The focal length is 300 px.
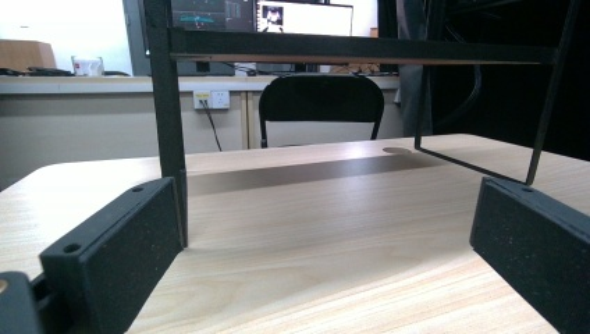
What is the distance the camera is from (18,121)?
1255 mm

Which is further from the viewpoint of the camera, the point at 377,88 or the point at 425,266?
the point at 377,88

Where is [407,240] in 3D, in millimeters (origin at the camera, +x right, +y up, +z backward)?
(99, -64, -267)

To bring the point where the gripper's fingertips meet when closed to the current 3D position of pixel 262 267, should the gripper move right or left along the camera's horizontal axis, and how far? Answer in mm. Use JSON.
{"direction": "left", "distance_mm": 34}

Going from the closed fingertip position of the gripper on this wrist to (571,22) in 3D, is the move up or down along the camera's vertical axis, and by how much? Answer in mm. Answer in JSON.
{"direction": "up", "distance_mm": 174}

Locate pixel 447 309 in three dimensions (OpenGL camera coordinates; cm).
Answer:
(9.4, -8.8, -18.5)

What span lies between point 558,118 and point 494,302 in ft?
4.204

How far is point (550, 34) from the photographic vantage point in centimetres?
109.6

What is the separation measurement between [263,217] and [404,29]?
4.910 ft

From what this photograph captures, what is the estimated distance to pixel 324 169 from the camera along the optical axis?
0.465m

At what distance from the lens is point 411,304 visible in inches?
7.49

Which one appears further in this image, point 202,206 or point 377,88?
point 377,88

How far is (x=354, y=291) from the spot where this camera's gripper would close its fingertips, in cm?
11.9

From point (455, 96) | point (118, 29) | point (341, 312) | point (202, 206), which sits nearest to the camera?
point (341, 312)

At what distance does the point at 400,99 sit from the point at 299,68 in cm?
68.3

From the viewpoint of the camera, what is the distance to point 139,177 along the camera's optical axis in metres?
0.429

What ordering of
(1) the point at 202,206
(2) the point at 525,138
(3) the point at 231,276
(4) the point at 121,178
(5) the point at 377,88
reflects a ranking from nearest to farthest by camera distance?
(3) the point at 231,276 < (1) the point at 202,206 < (4) the point at 121,178 < (5) the point at 377,88 < (2) the point at 525,138

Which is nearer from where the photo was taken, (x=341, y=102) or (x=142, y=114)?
(x=341, y=102)

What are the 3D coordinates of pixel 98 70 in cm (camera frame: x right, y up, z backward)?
(-91.9, 45.2, -140.0)

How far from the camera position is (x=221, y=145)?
1597mm

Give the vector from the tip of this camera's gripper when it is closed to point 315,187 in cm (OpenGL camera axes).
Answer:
(1.6, -1.8, -27.7)

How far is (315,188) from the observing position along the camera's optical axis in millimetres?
387

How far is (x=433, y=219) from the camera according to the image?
0.304m

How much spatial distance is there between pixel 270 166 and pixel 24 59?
3.614 m

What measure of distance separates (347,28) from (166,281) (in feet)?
6.491

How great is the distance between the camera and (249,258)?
237 mm

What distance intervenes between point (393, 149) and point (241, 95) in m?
1.128
